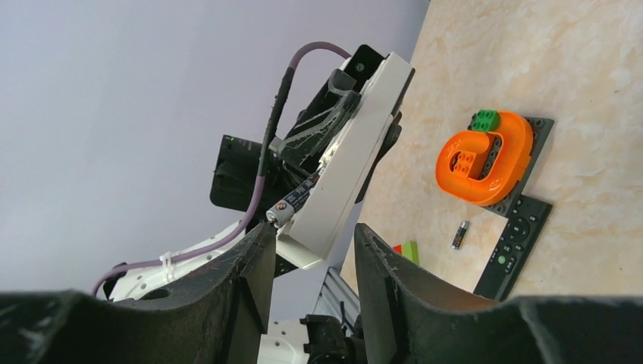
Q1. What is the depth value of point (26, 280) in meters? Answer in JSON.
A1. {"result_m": 0.646}

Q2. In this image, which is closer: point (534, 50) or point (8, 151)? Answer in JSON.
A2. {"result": "point (534, 50)"}

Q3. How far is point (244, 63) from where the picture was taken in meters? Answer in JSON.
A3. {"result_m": 0.701}

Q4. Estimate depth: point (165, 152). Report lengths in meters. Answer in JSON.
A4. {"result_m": 0.683}

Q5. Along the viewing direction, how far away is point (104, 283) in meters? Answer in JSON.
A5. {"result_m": 0.416}

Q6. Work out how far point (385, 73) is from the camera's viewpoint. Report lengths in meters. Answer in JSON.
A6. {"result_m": 0.208}

